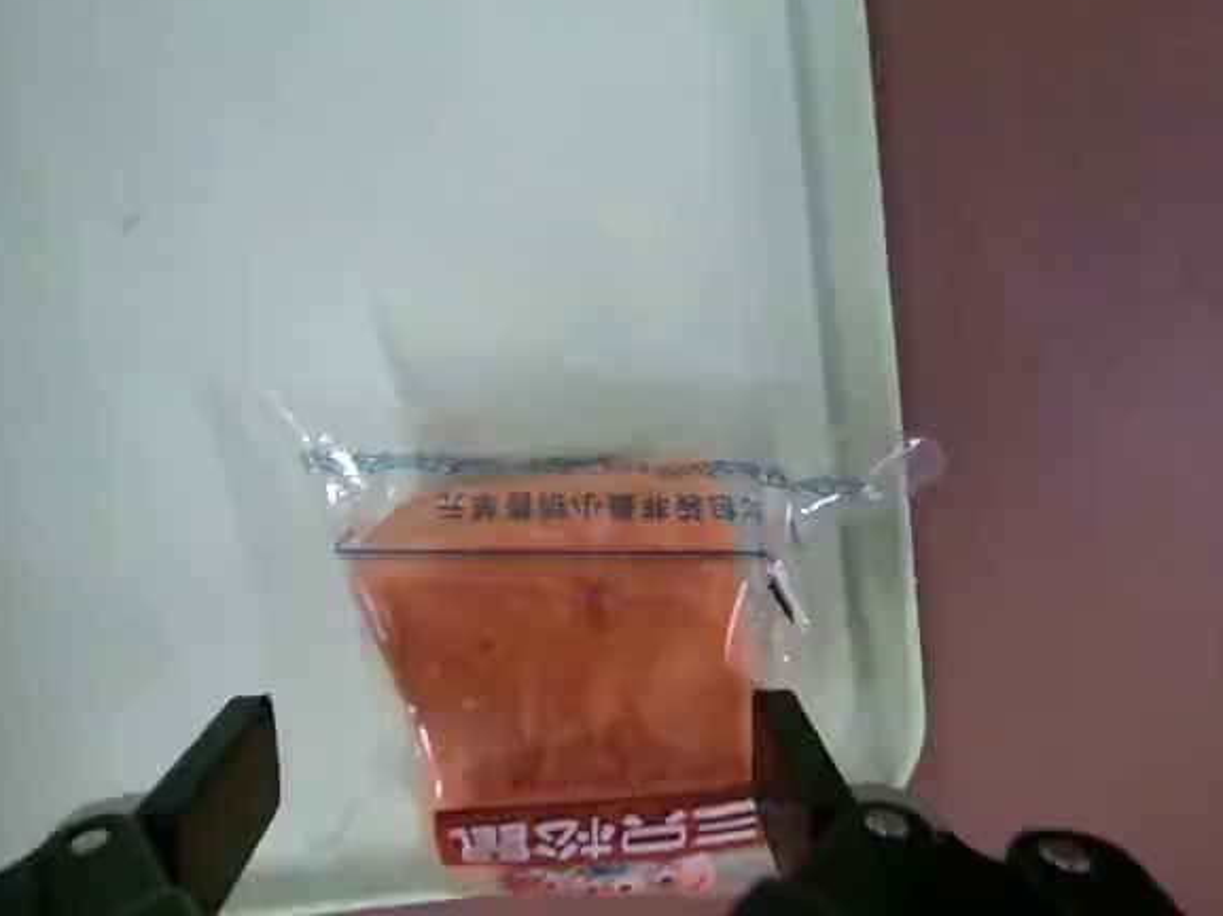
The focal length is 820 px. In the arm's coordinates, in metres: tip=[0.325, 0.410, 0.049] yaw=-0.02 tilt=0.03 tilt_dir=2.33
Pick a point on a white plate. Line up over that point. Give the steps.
White plate: at (556, 136)
Going straight down, the gripper lands at: (524, 683)
Gap right in the picture ≈ 0.007 m
Gap up in the picture ≈ 0.113 m
Picture right, in the arm's axes = (cos(yaw), sin(yaw)) = (cos(-0.02), sin(-0.02)) = (1.000, -0.020)
Picture up, in the arm's axes = (-sin(yaw), cos(yaw)) = (0.020, 1.000)
Move = gap right · picture right + gap up · picture up = 0.007 · (1.000, -0.020) + 0.113 · (0.020, 1.000) = (0.009, 0.113) m
New position = tip + move = (0.325, 0.410) + (0.009, 0.113) = (0.334, 0.523) m
Length of the move = √(0.009² + 0.113²) = 0.113 m
Lined up before moving (within 0.02 m)? 0.113 ≥ 0.02, so no
